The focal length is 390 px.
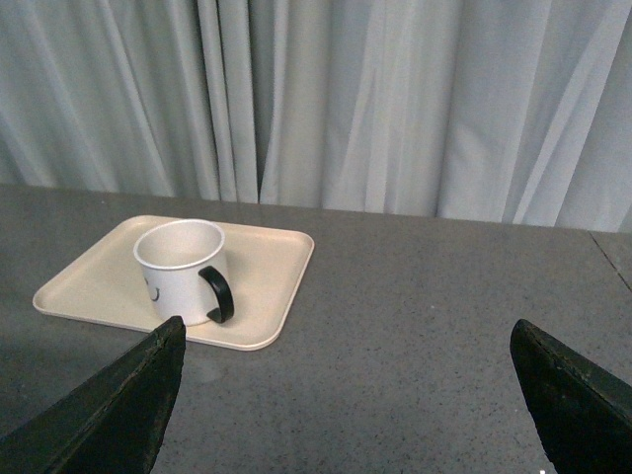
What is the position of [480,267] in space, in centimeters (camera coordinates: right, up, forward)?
(21.8, -3.4, 52.2)

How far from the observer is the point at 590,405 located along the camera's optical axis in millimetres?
73

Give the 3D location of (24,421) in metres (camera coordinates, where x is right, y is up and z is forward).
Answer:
(-0.256, -0.158, 0.342)

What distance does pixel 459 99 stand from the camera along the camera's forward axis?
20.48 inches

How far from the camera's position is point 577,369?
0.255ft

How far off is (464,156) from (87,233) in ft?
1.907

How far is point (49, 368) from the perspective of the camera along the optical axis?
0.387 m

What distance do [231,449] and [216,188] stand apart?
472mm

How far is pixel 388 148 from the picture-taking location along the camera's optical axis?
22.90 inches

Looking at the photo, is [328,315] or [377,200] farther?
[377,200]

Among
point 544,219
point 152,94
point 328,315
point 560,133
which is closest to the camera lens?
point 328,315

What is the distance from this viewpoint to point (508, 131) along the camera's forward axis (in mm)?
509

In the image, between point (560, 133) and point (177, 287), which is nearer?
point (177, 287)

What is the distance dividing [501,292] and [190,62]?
525 millimetres

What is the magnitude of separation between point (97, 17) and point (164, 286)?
438mm

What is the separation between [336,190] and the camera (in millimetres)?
631

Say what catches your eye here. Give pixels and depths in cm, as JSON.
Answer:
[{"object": "mug", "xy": [179, 270], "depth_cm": 38.0}, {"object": "plate", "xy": [268, 268], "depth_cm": 52.3}]

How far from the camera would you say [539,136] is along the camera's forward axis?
1.681 feet
